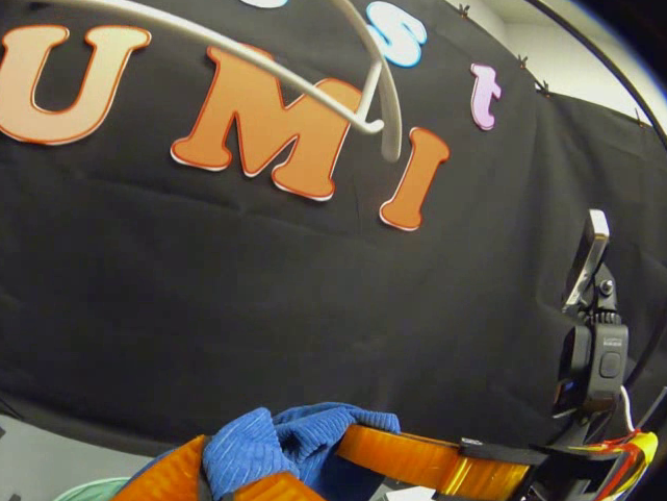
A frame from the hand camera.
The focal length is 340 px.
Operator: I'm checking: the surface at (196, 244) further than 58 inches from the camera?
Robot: no
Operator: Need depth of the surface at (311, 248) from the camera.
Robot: 27.4 inches
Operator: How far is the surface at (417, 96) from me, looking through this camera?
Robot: 25.6 inches
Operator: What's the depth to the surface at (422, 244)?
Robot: 31.2 inches
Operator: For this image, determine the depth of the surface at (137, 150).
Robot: 19.4 inches
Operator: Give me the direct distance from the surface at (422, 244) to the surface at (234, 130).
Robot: 20.0 inches
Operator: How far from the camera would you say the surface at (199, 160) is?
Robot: 21.4 inches
